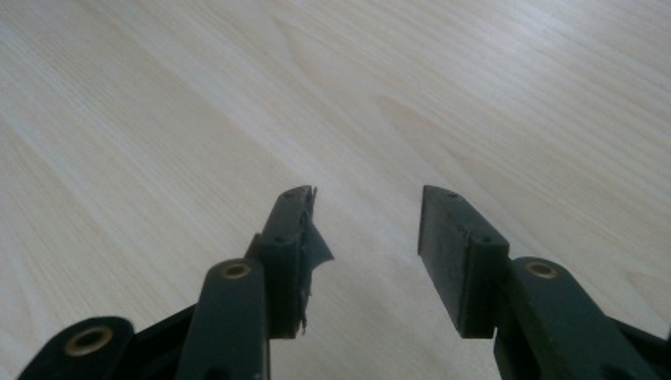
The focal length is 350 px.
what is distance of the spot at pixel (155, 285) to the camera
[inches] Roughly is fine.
Maybe 6 inches.
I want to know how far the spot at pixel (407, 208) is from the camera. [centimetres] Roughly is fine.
Maybe 16 centimetres.
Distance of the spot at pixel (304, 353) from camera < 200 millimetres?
Yep.
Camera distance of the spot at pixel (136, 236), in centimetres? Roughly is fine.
Approximately 16 centimetres.
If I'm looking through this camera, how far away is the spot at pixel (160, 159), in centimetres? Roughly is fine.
Estimated at 17 centimetres.
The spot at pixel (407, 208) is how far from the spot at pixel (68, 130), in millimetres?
Somewhere around 176 millimetres.
